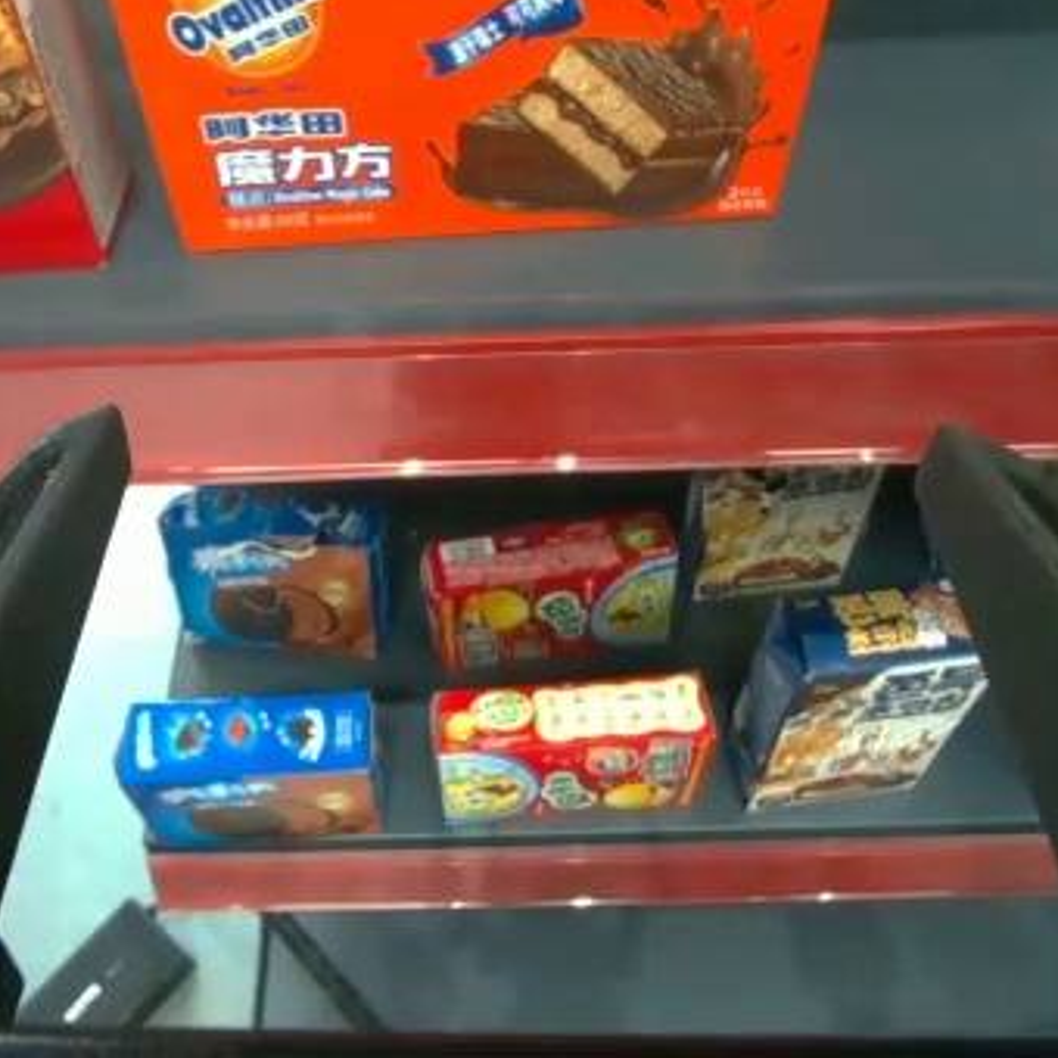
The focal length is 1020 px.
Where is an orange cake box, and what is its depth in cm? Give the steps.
Pixel: (474, 79)
Edge pixels: (141, 94), (807, 94)
Apparent size = 807 - 141 = 666 px
Actual size ~ 15.8 cm
Distance from the camera = focal length * actual size / apparent size = 1020 * 15.8 / 666 = 24.2 cm
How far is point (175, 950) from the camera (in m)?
0.926
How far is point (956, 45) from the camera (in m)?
0.317
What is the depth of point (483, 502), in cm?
59.3
